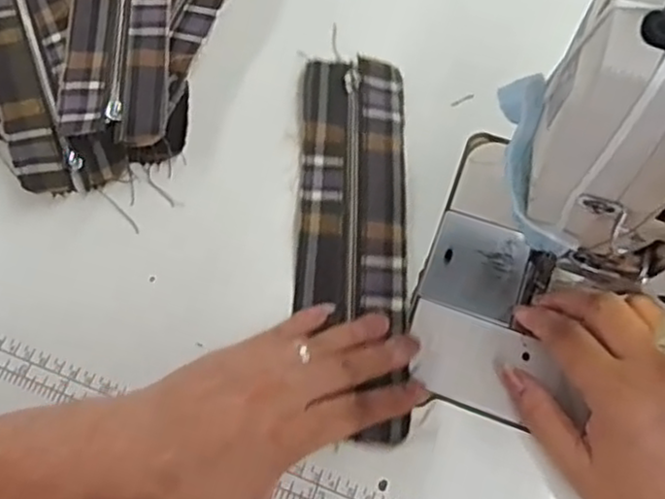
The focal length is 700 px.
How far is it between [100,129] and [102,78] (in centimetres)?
4.1

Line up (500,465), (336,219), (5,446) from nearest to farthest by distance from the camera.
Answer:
(5,446) < (500,465) < (336,219)

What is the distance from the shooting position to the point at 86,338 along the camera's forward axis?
15.71 inches

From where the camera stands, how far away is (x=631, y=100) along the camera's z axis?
0.235 m

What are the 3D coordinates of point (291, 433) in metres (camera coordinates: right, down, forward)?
(-0.020, 0.090, 0.342)

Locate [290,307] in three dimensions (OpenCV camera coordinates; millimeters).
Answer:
(-25, 34, 414)

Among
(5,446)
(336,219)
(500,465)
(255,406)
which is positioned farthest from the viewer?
(336,219)

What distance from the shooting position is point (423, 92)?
19.22 inches

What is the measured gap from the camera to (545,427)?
372 mm

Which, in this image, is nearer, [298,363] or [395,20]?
[298,363]

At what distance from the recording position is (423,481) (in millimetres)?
376

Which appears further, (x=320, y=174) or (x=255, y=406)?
(x=320, y=174)

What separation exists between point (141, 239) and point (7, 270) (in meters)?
0.082

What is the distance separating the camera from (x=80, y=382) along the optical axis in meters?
0.387

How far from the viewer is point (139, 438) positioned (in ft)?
1.036

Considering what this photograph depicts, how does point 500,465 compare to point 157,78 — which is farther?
point 157,78

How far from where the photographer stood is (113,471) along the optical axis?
1.012 ft

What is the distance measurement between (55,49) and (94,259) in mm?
155

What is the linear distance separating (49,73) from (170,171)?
10.5cm

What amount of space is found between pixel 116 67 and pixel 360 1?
0.188 m

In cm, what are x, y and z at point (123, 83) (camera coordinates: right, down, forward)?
(-13.8, -10.9, 45.5)

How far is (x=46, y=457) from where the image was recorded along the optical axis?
30.2 centimetres

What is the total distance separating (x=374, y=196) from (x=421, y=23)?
15.2 centimetres
